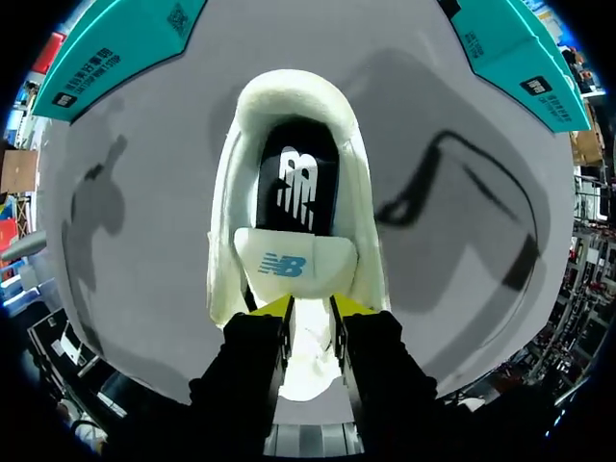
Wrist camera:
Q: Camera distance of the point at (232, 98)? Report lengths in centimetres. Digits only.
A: 17.1
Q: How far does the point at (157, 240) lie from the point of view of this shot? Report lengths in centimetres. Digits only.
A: 18.9
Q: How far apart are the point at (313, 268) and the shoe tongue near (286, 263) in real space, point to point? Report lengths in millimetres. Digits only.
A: 15
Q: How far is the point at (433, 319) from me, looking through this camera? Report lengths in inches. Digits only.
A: 8.4
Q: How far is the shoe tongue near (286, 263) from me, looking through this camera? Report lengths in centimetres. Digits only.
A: 10.9
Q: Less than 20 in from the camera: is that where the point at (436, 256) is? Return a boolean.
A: true
